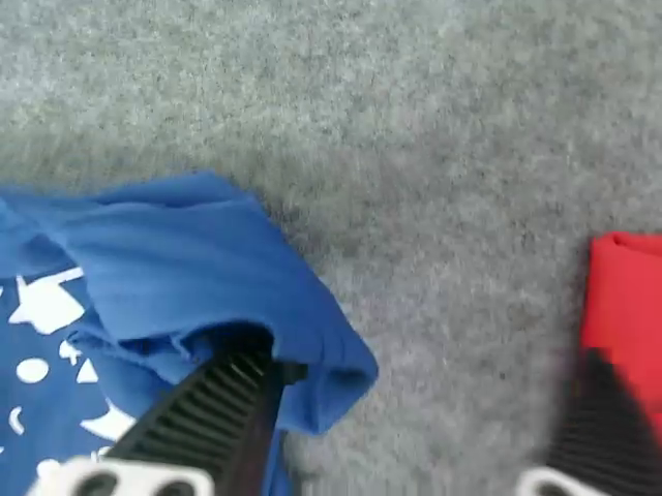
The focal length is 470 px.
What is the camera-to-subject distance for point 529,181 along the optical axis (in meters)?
0.189

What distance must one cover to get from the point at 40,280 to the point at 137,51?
97mm

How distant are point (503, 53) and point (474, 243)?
76 millimetres

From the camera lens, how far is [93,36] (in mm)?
185

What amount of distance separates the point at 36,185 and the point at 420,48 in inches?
6.46

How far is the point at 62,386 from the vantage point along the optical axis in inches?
7.31

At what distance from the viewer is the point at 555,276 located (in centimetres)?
19.2

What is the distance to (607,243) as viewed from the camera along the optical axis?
181 millimetres

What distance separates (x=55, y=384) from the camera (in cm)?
18.6

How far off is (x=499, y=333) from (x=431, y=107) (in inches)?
3.81

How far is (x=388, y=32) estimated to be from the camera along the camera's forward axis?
0.185 meters

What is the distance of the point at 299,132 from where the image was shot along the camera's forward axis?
188 millimetres

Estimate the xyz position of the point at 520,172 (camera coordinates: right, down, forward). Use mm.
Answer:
(72, -31, 189)

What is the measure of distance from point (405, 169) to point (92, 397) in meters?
0.154

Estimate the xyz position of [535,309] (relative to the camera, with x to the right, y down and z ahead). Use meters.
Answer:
(0.080, 0.025, 0.194)

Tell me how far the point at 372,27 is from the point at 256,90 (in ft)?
0.172

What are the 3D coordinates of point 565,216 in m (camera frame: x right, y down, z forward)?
(0.091, -0.013, 0.190)

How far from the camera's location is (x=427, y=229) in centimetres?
19.2
